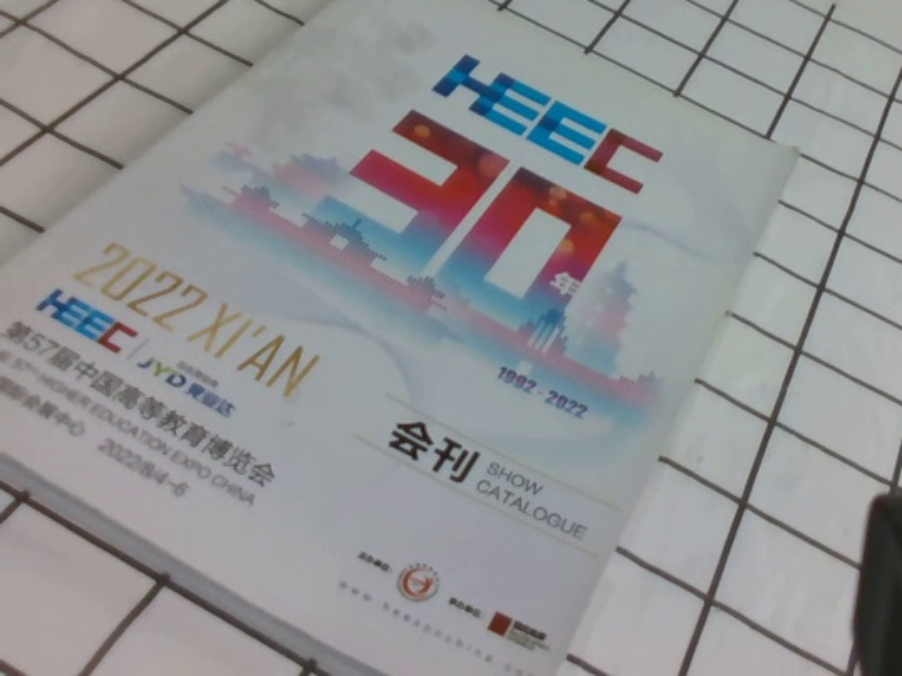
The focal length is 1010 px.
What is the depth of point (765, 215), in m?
0.437
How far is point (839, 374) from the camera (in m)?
0.404
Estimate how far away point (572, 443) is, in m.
0.335
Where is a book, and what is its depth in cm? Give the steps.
Pixel: (362, 349)
Edge pixels: (111, 184), (657, 449)
Span in pixels = √((657 − 111)² + (449 − 184)²) = 607 px
True span ≈ 21.0 cm
Depth = focal length × true span ÷ span in pixels = 1010 × 21.0 ÷ 607 = 34.9 cm
